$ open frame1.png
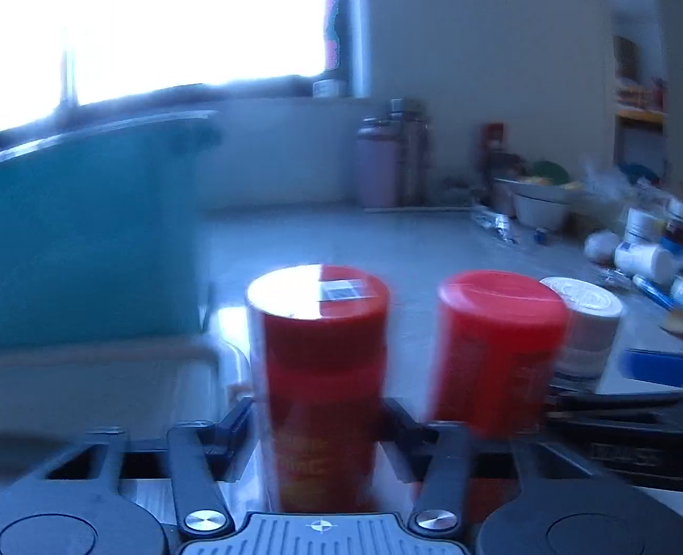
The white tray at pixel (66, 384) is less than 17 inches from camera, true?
yes
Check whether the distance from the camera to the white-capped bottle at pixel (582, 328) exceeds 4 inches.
yes
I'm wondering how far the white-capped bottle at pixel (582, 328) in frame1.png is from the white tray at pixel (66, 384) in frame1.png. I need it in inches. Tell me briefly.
I'd say 11.9 inches.
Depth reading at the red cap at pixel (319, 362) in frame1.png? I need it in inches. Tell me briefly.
Somewhere near 4.1 inches.
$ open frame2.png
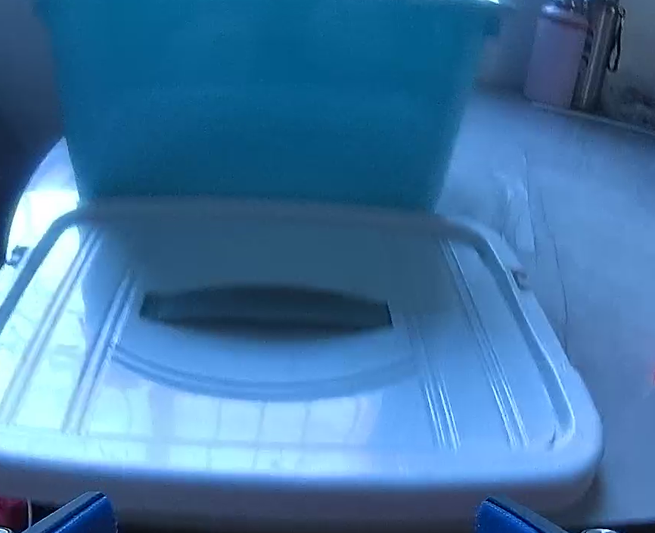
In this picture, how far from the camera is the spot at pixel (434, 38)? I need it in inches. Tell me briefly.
13.0 inches.
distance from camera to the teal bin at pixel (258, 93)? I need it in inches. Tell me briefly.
Approximately 13.6 inches.
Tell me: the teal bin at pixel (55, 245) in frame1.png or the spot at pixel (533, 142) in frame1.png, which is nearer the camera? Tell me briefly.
Looks like the teal bin at pixel (55, 245) in frame1.png.
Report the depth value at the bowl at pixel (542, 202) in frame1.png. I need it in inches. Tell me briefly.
25.3 inches.
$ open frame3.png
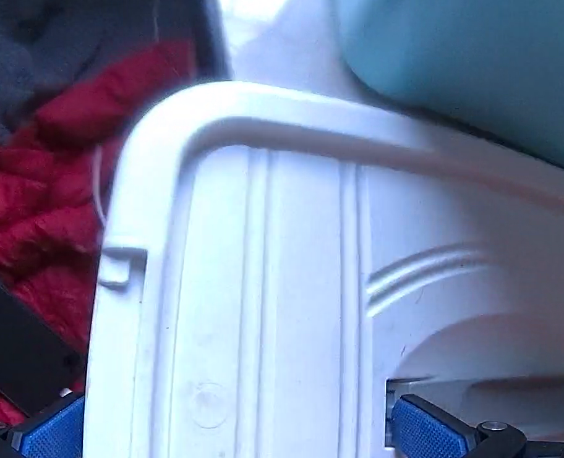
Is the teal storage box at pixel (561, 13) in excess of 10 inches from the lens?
no
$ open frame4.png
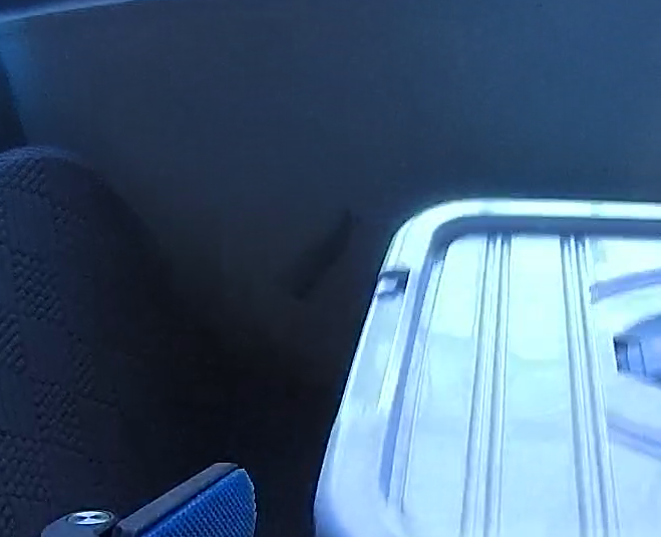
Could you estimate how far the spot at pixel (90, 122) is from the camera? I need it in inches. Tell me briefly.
Approximately 32.1 inches.
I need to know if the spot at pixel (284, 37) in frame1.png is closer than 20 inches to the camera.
no
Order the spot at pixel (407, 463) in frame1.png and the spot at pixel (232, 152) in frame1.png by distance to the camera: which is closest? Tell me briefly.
The closer one is the spot at pixel (407, 463) in frame1.png.
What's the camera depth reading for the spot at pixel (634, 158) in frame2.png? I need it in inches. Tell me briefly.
I'd say 27.6 inches.
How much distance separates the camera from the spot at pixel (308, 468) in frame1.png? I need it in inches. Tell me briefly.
Its depth is about 4.5 inches.
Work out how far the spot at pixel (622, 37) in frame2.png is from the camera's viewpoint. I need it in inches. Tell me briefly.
The depth is 34.5 inches.
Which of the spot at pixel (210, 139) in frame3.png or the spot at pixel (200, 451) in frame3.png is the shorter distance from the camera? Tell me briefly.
It looks like the spot at pixel (200, 451) in frame3.png is nearer.
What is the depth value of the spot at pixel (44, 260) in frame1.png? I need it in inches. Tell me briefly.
Its depth is about 8.8 inches.
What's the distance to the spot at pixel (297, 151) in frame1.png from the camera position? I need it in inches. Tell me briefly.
32.3 inches from the camera.
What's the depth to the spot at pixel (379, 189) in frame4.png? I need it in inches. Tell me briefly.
31.1 inches.
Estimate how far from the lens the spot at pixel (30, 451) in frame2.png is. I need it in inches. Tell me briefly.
Approximately 7.5 inches.
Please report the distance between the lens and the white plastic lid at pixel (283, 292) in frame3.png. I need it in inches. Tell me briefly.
Roughly 5.9 inches.
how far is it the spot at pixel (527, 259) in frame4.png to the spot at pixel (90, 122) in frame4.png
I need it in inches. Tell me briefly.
I'd say 24.6 inches.
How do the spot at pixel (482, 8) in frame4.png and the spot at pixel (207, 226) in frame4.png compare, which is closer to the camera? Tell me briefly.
It's the spot at pixel (482, 8) in frame4.png.
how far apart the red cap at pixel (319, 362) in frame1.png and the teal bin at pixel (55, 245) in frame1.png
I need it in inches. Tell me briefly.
About 9.2 inches.
